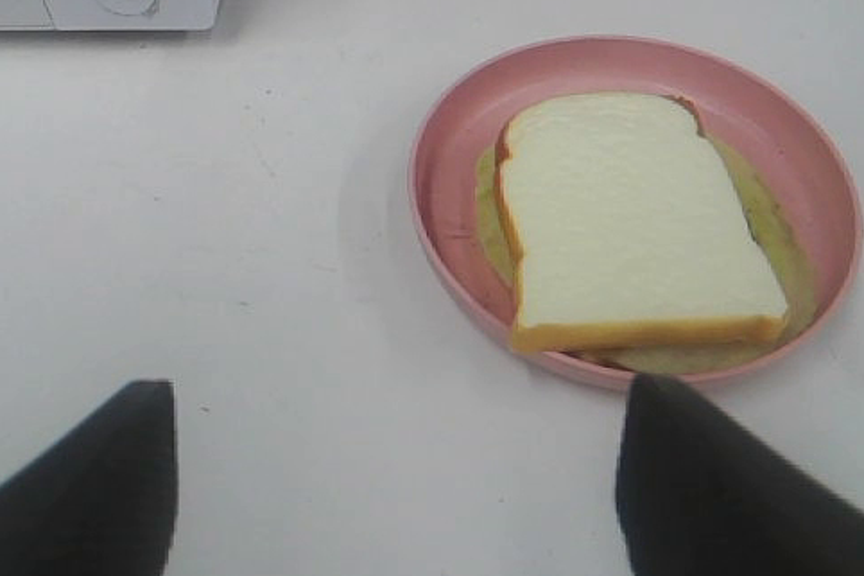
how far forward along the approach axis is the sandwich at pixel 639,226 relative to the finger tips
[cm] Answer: 24.7 cm along the approach axis.
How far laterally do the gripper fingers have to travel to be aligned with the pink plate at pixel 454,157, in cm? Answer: About 3.6 cm to the right, I think.
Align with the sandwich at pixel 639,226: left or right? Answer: Right for the sandwich at pixel 639,226.
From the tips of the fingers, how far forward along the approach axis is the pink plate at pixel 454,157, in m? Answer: Approximately 0.334 m.
